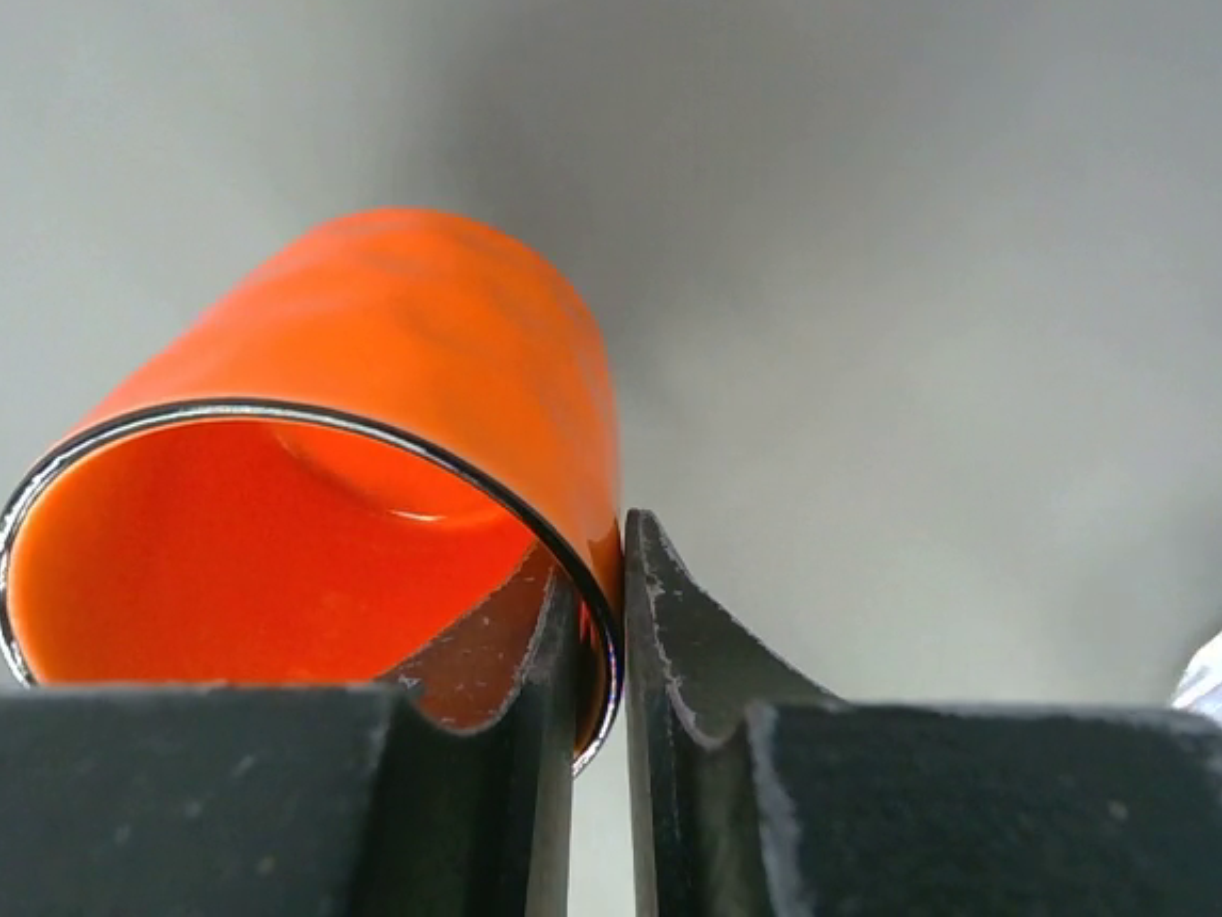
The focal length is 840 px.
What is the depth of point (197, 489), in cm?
14.5
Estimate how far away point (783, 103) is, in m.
0.17
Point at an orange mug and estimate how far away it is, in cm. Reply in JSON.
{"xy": [338, 463], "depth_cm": 16.8}
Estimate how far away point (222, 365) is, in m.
0.10
